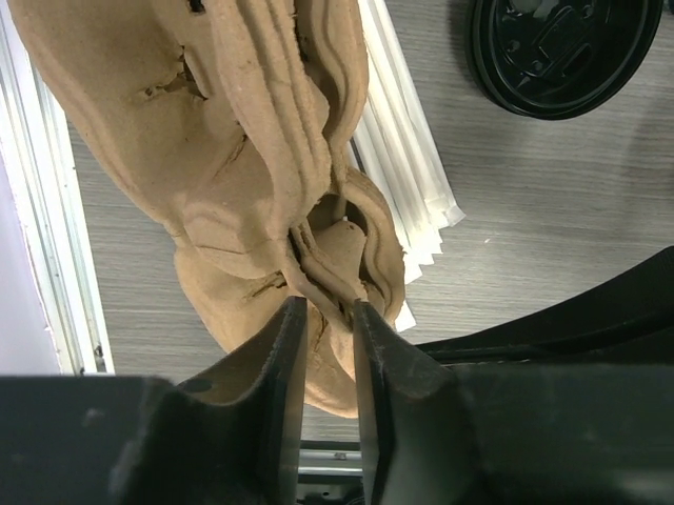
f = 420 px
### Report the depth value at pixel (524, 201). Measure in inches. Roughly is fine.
11 in

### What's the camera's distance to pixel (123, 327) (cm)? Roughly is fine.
31 cm

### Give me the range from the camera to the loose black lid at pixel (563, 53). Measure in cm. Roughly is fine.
21 cm

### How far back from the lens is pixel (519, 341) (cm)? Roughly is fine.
15 cm

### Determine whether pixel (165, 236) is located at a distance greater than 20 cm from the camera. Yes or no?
yes

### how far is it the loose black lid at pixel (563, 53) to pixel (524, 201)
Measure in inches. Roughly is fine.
4 in

